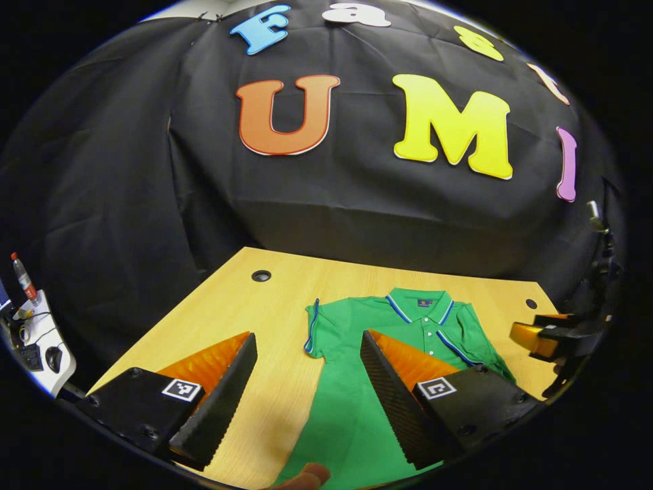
Of the pair the spot at pixel (160, 280) and the spot at pixel (468, 216), the one farther out is the spot at pixel (160, 280).
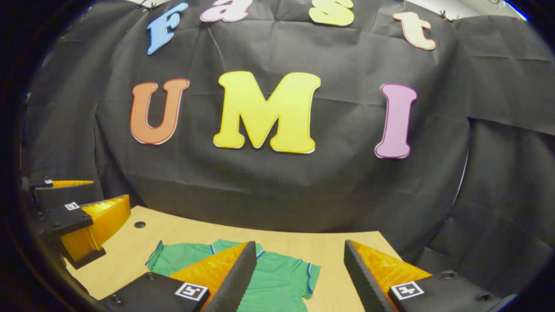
Of the pair the spot at pixel (279, 256) and the spot at pixel (200, 290), the one farther out is the spot at pixel (279, 256).
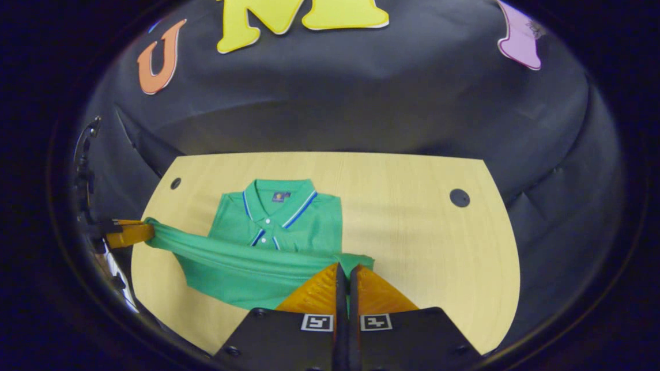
Of the pair the spot at pixel (383, 158) and the spot at pixel (380, 57), the one farther out is the spot at pixel (383, 158).
